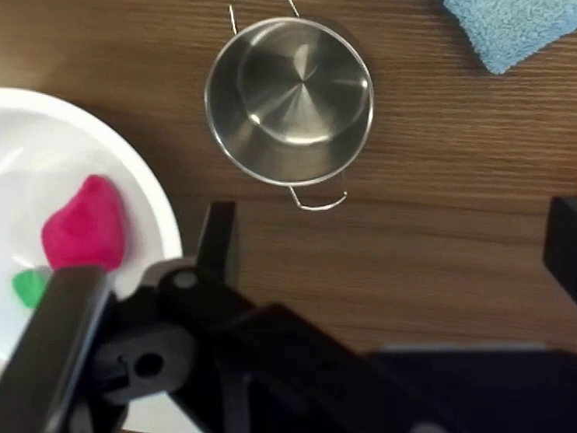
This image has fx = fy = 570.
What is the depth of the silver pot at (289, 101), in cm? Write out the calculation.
True span ≈ 11.0 cm
Opposite edges: (209, 71), (371, 120)
Apparent span = sqrt((371 - 209)^2 + (120 - 71)^2) = 169 px
Depth = focal length * true span / apparent span = 570 * 11.0 / 169 = 37.1 cm
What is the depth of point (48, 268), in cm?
44.8
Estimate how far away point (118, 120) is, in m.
0.411
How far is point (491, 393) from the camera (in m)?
0.086
